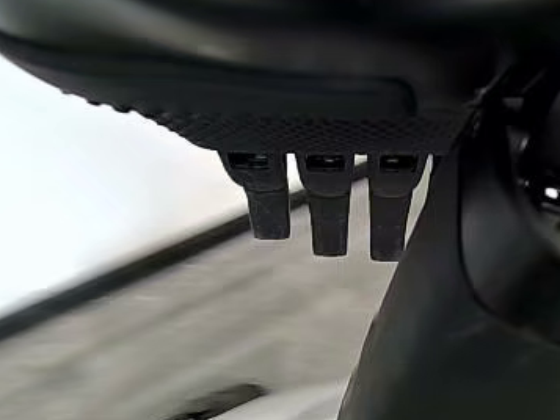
**Question:** Is the spot at pixel [275, 303] less than 30 centimetres out from the lens? Reply YES or NO.
**Answer:** NO

**Question:** From the camera's point of view, is the spot at pixel [345, 287] more than 100 centimetres away? Reply YES or NO.
**Answer:** NO

**Question:** Less than 100 centimetres from the camera: is that where the spot at pixel [65, 289] is? Reply YES or NO.
**Answer:** YES

**Question:** Assess if the spot at pixel [273, 232] is at a larger distance from the camera than the spot at pixel [360, 271]. Reply YES or NO.
**Answer:** NO

